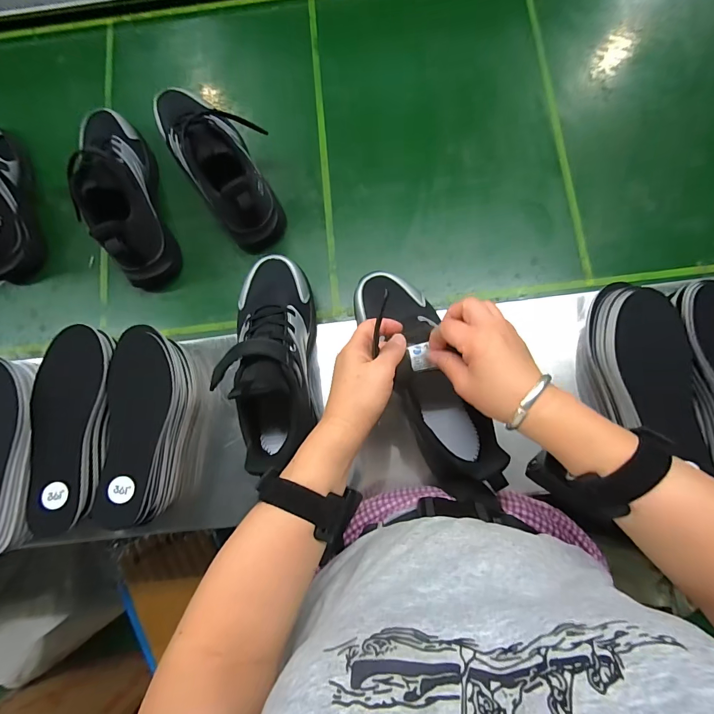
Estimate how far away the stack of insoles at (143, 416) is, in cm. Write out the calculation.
Edge pixels: (151, 326), (126, 529)
True span across the line of sight ≈ 24.4 cm
Span in pixels = sqrt((151 - 126)^2 + (529 - 326)^2) = 205 px
Focal length ≈ 380 px
Depth = focal length * true span / span in pixels = 380 * 24.4 / 205 = 45.2 cm
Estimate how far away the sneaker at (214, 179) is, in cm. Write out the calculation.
Edge pixels: (169, 88), (275, 243)
True span across the line of sight ≈ 25.0 cm
Span in pixels = sqrt((275 - 169)^2 + (243 - 88)^2) = 188 px
Depth = focal length * true span / span in pixels = 380 * 25.0 / 188 = 50.5 cm
